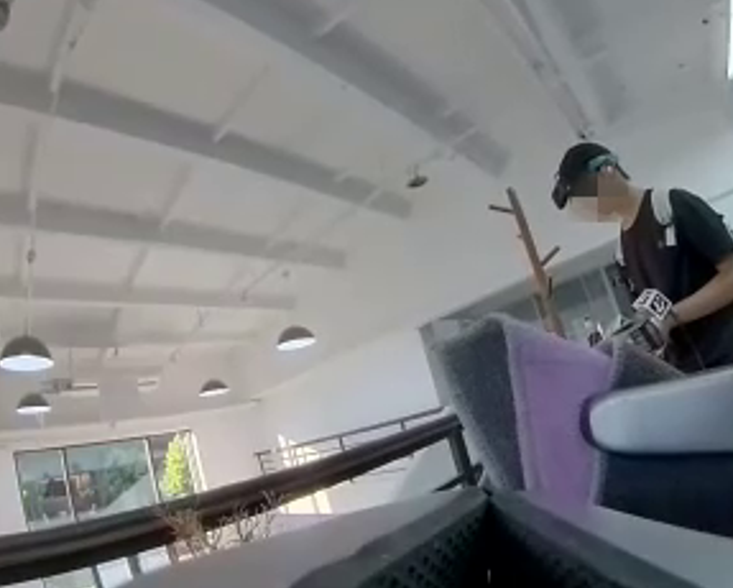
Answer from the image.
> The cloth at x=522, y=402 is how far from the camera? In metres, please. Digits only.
0.156
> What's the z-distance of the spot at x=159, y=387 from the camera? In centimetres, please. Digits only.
704.1
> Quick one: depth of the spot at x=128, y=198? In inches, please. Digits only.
164.1
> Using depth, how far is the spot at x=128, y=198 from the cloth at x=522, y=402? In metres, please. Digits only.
4.958
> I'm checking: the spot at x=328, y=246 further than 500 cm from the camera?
yes
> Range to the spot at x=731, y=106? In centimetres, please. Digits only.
263.2
